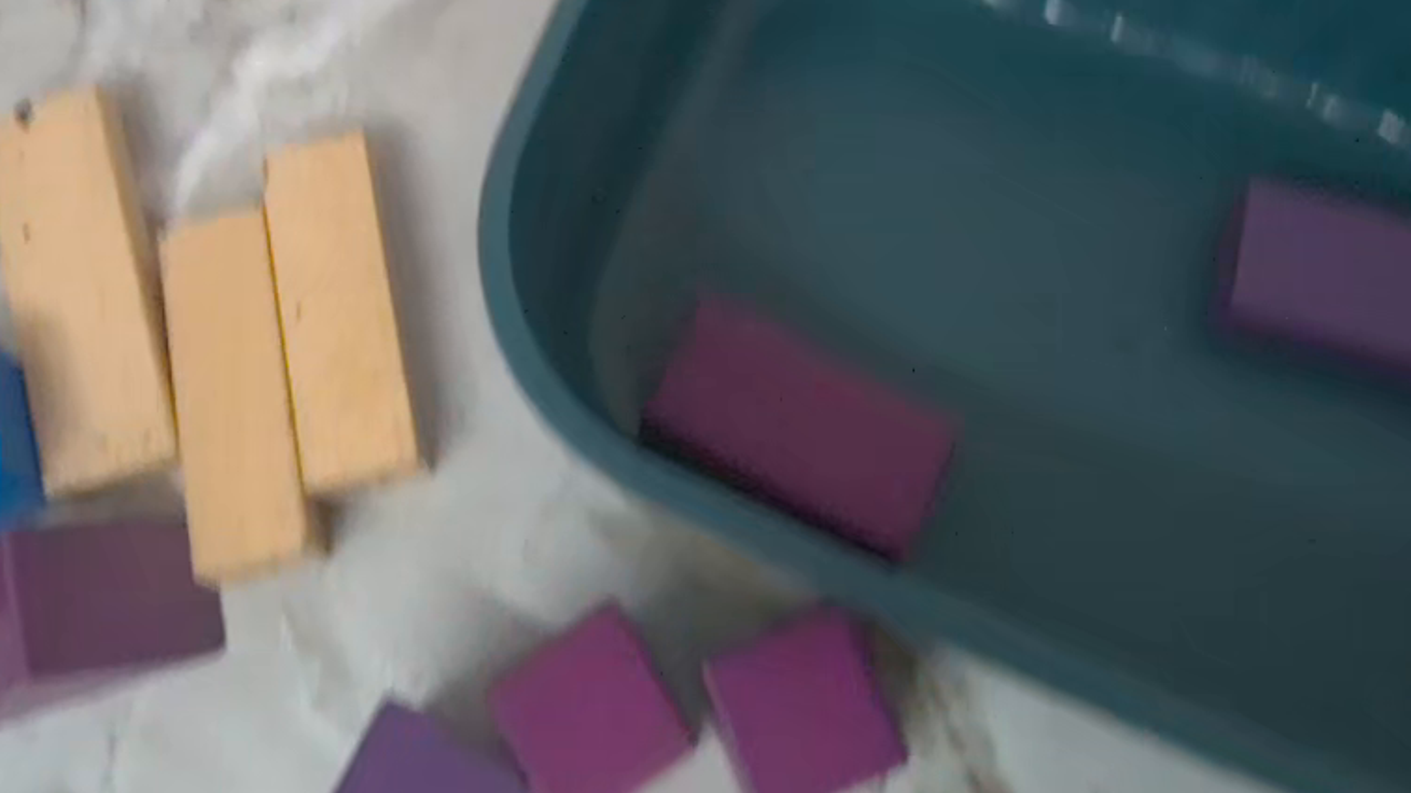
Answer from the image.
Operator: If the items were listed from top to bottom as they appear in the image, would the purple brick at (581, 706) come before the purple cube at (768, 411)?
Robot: no
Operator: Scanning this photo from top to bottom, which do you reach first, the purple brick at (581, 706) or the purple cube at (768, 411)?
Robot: the purple cube
